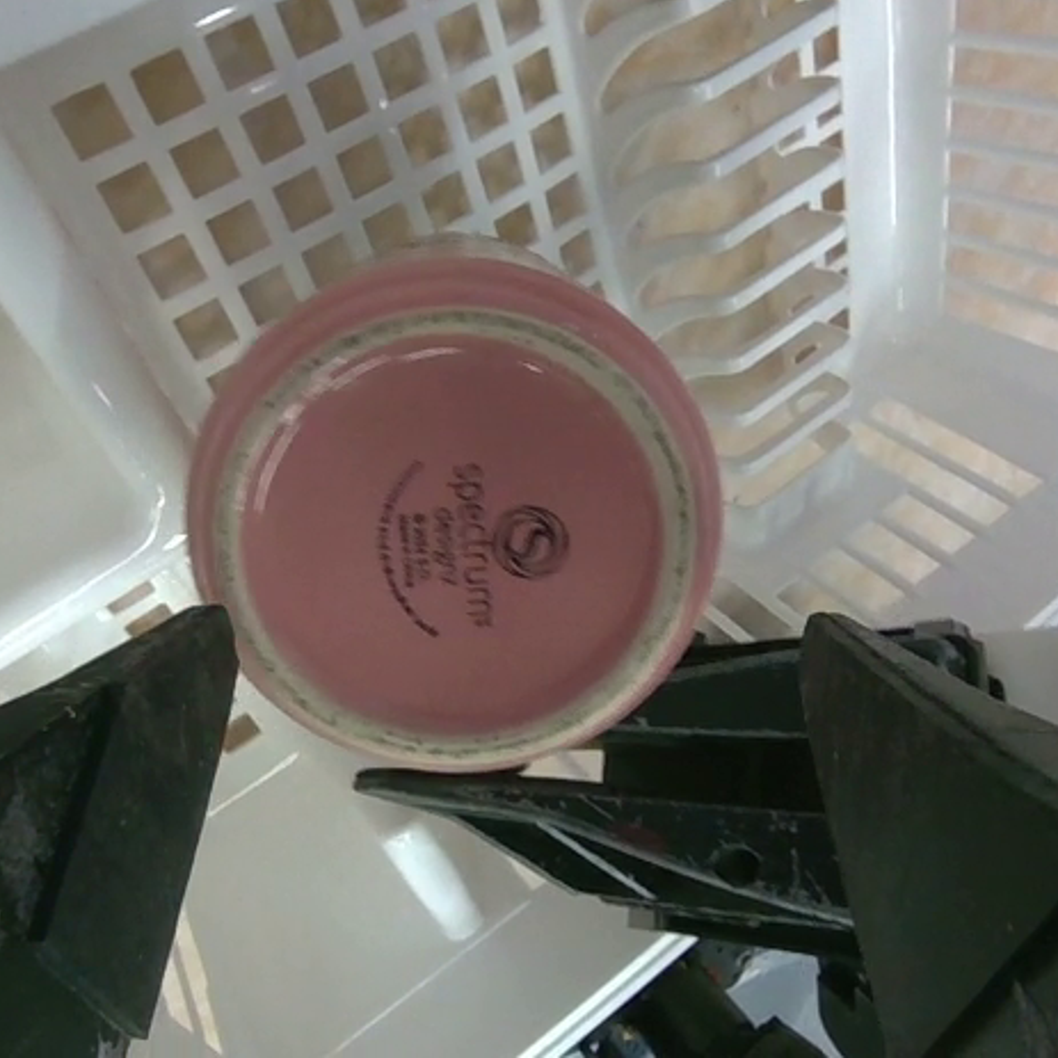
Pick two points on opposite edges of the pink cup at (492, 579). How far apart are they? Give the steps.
Actual size ≈ 8.4 cm
Edges: (332, 285), (579, 739)
Apparent size = √((579 − 332)² + (739 − 285)²) = 517 px
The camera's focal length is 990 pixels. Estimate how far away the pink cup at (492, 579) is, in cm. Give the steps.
Distance = focal length × actual size / apparent size = 990 × 8.4 / 517 = 16.1 cm
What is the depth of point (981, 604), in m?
0.376
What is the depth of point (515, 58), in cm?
28.4
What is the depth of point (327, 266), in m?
0.282
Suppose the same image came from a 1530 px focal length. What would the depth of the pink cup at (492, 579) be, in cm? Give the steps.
Distance = focal length × actual size / apparent size = 1530 × 8.4 / 517 = 24.9 cm
